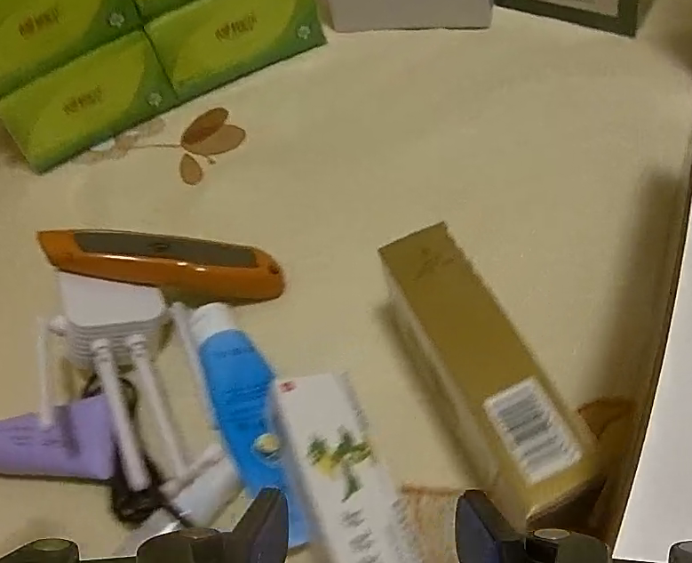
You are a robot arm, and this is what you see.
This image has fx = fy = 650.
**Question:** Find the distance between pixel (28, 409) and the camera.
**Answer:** 37 cm

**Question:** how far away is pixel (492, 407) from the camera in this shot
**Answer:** 25 cm

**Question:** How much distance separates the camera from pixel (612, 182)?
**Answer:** 39 cm

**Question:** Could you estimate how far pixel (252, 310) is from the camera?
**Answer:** 38 cm

